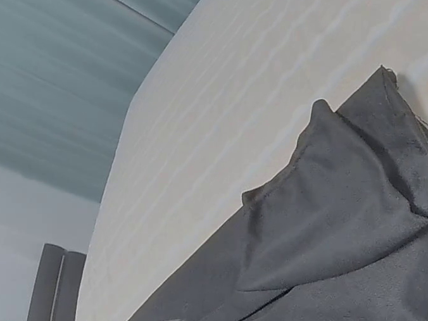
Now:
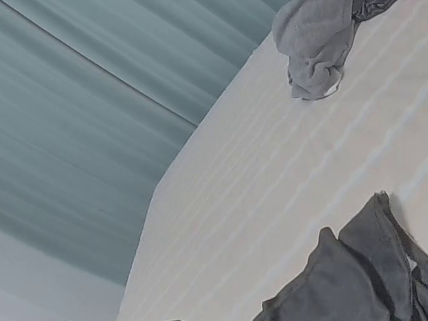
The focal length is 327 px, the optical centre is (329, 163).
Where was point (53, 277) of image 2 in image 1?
[33, 200]
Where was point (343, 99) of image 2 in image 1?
out of view
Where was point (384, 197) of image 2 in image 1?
[391, 75]
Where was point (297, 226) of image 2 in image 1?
[280, 119]
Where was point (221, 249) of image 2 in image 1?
[196, 151]
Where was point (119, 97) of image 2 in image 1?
[93, 5]
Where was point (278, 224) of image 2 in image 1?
[258, 118]
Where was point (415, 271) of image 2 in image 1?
out of view
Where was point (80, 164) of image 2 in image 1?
[54, 80]
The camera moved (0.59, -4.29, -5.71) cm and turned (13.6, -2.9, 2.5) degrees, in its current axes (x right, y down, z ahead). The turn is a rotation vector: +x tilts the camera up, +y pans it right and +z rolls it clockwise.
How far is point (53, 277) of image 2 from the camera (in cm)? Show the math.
Match in image 1: (33, 200)
Lens distortion: too large to triangulate
Depth ≈ 191.9 cm
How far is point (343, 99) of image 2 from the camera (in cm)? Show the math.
Match in image 1: out of view, so can't triangulate
Depth ≈ 49.5 cm
